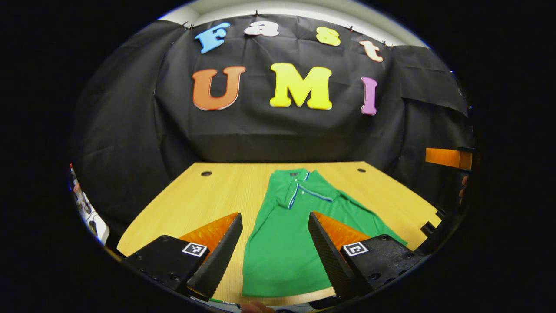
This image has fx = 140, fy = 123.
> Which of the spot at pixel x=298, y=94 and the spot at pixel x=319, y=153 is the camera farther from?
The spot at pixel x=319, y=153
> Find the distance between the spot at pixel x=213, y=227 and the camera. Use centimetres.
10.2 centimeters
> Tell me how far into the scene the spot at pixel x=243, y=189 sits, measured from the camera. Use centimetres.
48.3 centimeters
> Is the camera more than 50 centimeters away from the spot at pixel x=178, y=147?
Yes
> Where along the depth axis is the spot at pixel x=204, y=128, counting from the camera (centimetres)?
65.0 centimeters
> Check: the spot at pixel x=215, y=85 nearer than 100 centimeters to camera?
Yes
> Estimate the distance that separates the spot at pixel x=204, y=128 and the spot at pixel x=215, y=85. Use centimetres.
27.8 centimeters
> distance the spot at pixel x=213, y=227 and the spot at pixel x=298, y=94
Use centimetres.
73.3 centimeters
